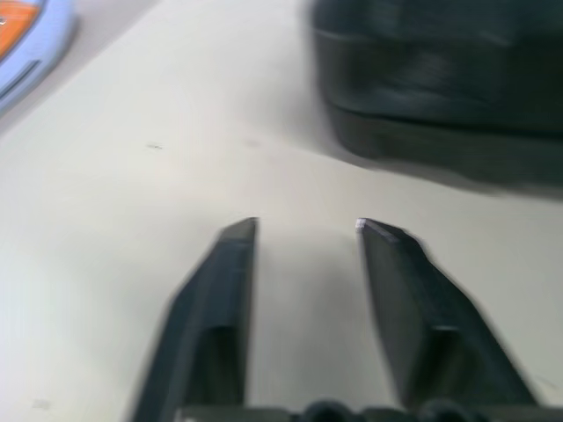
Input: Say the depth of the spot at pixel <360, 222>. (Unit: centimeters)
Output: Roughly 11.0 centimeters.
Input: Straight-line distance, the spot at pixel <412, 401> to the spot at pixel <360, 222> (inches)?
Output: I get 2.0 inches.
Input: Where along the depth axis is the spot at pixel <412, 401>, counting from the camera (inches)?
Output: Its depth is about 2.9 inches.
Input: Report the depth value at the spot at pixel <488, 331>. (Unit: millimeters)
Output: Roughly 66 millimeters.
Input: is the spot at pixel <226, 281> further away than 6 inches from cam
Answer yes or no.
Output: no
